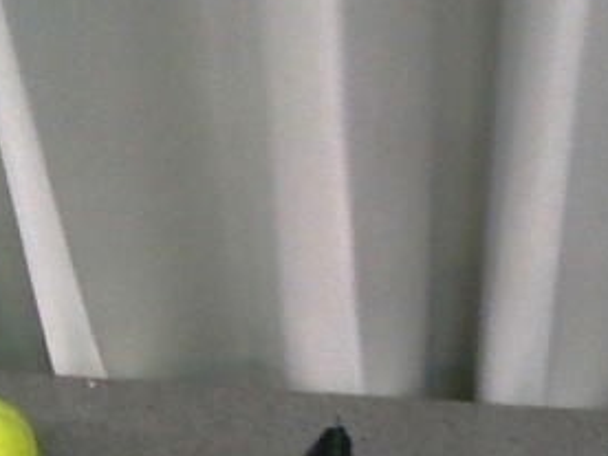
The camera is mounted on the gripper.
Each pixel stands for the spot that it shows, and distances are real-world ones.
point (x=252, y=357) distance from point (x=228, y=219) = 10.7 cm
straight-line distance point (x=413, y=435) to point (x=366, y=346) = 6.0 cm
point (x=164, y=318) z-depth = 55.8 cm
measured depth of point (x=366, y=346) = 52.8 cm
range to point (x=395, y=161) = 46.6 cm
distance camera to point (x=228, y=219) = 52.6 cm
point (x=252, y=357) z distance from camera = 58.2 cm
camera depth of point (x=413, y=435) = 52.0 cm
